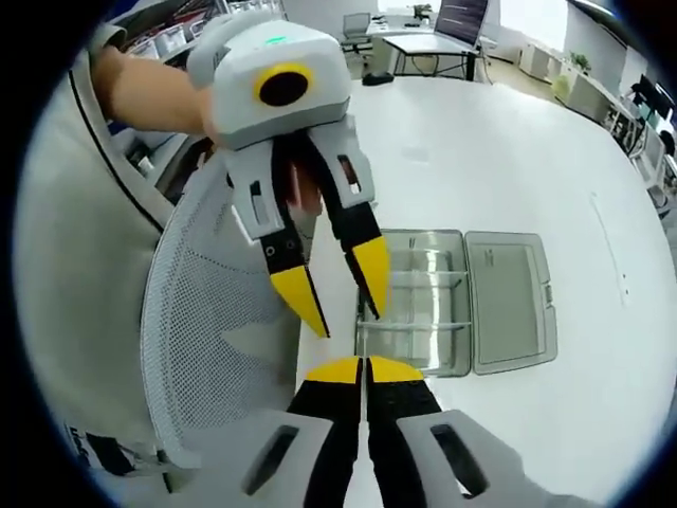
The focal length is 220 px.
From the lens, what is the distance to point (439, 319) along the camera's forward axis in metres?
0.244

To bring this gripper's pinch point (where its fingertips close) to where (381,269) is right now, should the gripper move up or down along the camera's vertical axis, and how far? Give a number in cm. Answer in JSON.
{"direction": "up", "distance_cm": 4.8}

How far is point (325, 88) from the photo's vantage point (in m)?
0.085

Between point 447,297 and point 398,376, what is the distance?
0.638ft

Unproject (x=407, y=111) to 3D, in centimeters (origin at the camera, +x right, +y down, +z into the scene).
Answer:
(12.1, -34.1, 43.3)

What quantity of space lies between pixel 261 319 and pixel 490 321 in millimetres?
279

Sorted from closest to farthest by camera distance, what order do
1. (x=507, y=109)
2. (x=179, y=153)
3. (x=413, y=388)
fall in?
1. (x=413, y=388)
2. (x=507, y=109)
3. (x=179, y=153)

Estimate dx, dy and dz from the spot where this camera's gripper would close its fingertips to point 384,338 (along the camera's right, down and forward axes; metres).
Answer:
(0.022, 0.038, 0.118)

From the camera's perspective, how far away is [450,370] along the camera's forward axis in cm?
21.5

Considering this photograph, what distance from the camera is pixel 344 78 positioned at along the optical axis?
0.283ft

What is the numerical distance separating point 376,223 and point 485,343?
175 mm

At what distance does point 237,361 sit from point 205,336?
5.2 centimetres

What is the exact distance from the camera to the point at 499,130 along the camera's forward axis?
0.372m

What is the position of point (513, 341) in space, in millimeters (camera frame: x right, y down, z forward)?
(172, 92, 187)

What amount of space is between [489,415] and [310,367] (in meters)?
0.231

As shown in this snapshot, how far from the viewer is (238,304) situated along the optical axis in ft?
0.826

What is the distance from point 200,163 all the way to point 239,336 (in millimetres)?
1508

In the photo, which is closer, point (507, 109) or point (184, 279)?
point (184, 279)

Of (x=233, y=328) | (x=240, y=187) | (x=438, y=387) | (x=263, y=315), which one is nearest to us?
(x=240, y=187)

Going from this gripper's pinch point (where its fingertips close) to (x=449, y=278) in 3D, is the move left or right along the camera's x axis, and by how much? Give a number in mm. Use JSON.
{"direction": "right", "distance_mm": 92}

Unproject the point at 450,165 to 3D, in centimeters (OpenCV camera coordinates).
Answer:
(16.4, -16.0, 34.1)

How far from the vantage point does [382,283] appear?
12.9 centimetres

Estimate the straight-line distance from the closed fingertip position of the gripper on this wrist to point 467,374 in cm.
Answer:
11.8

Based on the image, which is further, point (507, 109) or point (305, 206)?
point (507, 109)

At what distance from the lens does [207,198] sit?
0.220m

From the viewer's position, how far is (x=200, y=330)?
19.8 cm

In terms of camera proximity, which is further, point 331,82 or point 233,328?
point 233,328
